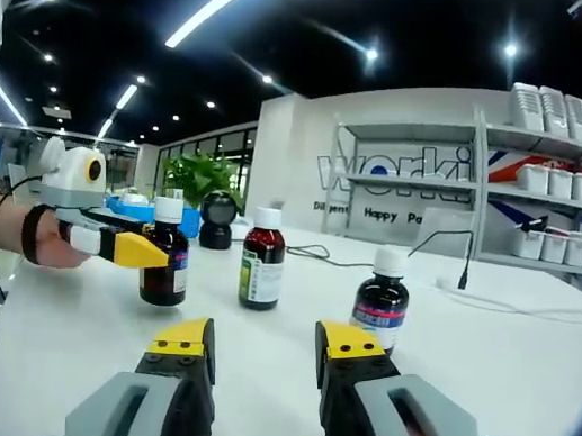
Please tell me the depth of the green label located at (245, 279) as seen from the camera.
0.25 meters.

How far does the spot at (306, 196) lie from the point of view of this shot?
3.30 meters.

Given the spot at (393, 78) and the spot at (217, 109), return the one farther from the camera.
The spot at (217, 109).

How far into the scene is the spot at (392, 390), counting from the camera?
0.05 meters.

